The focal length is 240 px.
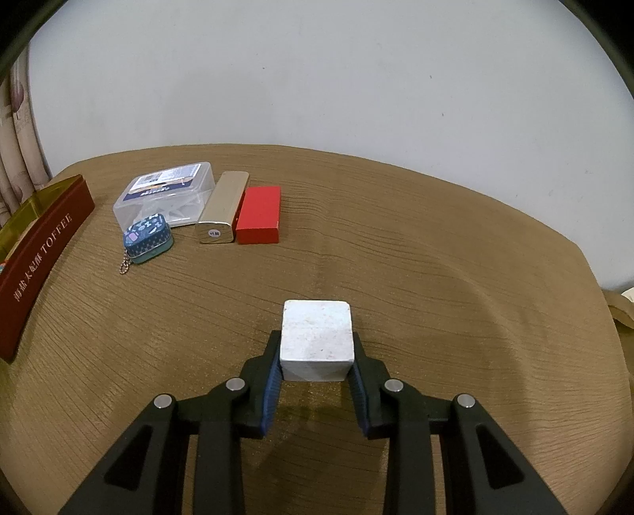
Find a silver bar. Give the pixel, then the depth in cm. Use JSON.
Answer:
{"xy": [223, 212], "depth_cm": 16.6}

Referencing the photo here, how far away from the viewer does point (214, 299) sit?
0.136 metres

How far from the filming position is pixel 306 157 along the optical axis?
27.2cm

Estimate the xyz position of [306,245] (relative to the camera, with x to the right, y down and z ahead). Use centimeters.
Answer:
(-0.5, -1.6, 17.0)

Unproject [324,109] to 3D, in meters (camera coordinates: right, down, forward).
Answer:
(0.013, -0.194, 0.254)

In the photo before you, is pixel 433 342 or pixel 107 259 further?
pixel 107 259

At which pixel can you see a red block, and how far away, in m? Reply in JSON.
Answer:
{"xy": [260, 215], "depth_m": 0.169}

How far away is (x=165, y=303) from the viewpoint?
131 millimetres

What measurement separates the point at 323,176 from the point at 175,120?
10.91 inches

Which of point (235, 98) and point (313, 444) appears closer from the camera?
point (313, 444)

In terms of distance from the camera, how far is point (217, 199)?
17.7 centimetres

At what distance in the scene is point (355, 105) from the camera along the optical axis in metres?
0.242

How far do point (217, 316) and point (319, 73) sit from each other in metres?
0.279

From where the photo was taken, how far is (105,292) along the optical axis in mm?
132

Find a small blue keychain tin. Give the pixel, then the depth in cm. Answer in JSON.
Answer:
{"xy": [149, 238], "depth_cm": 14.3}

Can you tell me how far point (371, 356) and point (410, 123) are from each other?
0.265 m

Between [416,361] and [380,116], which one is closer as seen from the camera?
[416,361]

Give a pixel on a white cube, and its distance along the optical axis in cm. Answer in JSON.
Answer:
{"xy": [316, 341], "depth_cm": 9.5}

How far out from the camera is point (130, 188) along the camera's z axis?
0.552 ft

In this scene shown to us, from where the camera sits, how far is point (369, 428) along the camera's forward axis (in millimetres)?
62

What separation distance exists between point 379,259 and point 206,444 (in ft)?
0.488

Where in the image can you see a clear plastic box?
(167,194)

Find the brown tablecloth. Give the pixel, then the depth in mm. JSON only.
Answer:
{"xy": [436, 258], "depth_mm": 170}
